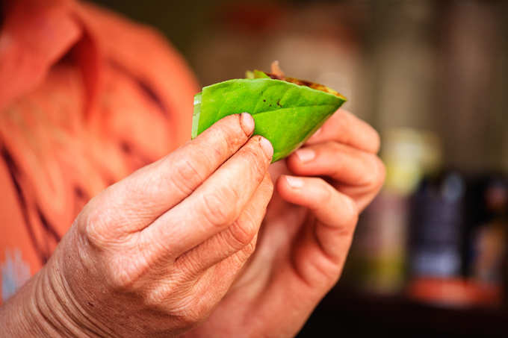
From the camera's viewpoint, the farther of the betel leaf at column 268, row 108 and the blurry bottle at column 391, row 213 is the blurry bottle.
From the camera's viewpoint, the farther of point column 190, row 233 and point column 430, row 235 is point column 430, row 235.
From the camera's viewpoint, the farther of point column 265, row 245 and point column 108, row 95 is point column 108, row 95.
